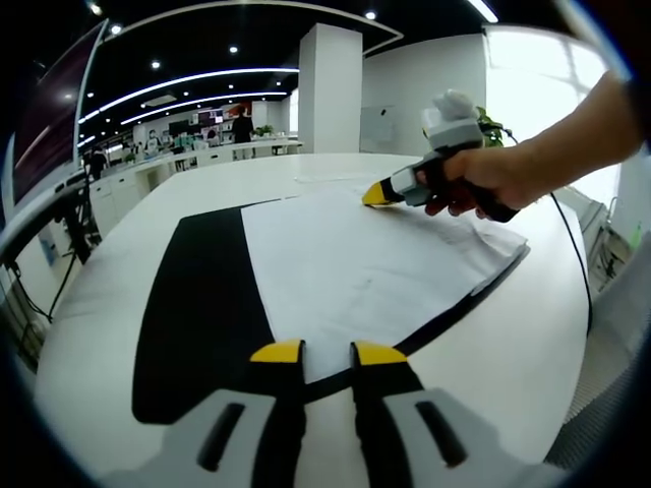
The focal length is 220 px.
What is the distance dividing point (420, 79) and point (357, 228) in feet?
10.760

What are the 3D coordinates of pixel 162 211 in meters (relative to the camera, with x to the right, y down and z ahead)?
(-0.335, -0.065, 0.334)

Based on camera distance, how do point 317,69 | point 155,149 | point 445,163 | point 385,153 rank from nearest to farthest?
point 445,163, point 317,69, point 385,153, point 155,149

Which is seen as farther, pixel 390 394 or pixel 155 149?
pixel 155 149

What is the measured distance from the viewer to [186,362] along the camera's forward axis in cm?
10.0

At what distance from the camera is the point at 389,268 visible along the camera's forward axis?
183 millimetres

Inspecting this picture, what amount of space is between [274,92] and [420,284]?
715.1cm

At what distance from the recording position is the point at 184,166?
389.6 cm

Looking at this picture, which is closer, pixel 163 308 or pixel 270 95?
pixel 163 308

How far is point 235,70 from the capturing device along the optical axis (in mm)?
3233

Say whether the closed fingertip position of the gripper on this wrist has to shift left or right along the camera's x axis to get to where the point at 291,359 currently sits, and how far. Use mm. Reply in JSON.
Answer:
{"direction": "left", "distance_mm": 21}

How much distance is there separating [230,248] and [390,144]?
337.5 centimetres

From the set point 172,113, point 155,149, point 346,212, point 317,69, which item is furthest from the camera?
point 172,113

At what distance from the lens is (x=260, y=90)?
5.054 meters

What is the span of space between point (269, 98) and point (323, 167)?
662.5 cm

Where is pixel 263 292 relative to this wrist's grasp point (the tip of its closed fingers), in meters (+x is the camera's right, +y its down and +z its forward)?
(-0.055, -0.020, 0.047)

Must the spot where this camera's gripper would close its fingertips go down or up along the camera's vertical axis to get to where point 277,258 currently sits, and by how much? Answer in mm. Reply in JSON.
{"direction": "up", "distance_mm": 44}

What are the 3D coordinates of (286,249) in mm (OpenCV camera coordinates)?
(-43, 6, 216)

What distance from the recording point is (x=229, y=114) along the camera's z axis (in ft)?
16.281

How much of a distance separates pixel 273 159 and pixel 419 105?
2.639 metres

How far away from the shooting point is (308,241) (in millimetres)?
229

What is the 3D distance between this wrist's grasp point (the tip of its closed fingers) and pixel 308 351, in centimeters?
1.7

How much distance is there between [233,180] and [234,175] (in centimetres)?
8.4

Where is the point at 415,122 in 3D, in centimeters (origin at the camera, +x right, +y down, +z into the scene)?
(123.8, -172.1, 249.6)

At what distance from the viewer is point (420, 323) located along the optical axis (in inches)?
5.14

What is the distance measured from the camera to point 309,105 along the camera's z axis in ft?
7.951

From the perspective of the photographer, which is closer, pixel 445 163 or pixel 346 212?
pixel 445 163
